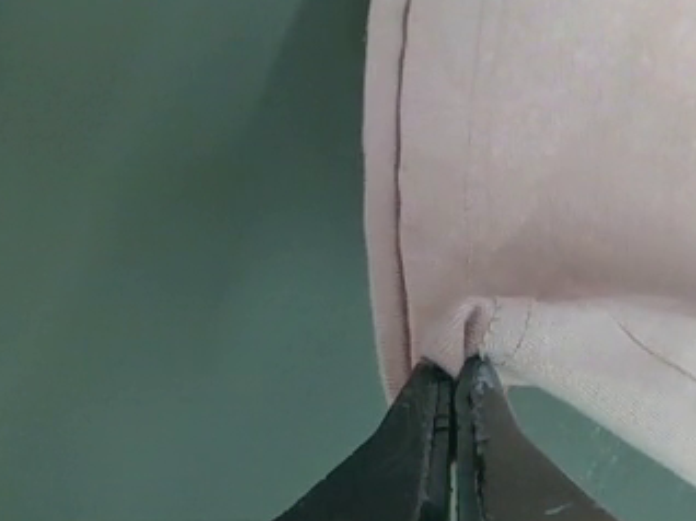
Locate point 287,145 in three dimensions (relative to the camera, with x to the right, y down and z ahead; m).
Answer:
(-0.015, -0.030, 0.231)

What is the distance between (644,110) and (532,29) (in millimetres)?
40

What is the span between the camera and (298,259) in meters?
0.234

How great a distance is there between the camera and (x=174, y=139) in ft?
0.751

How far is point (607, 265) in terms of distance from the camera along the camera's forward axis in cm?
24.2

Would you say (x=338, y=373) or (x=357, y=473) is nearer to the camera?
(x=357, y=473)

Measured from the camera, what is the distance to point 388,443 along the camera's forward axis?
0.102 meters

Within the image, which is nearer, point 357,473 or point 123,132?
point 357,473

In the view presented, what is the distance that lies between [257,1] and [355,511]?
0.565ft

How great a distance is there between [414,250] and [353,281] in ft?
0.062

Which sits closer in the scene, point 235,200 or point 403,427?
point 403,427

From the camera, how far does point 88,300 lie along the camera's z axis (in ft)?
0.763

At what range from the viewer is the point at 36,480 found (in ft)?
0.777

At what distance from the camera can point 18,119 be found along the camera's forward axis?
0.226 metres

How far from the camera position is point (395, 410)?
4.56 inches

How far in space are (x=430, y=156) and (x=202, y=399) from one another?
90 millimetres

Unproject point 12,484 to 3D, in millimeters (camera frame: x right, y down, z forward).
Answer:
(-88, 60, 237)

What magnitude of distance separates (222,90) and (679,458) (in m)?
0.162

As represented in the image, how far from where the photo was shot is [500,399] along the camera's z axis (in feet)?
0.391

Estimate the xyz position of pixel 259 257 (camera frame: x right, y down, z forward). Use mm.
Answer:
(-23, -1, 234)

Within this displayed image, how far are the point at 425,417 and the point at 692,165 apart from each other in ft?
0.540
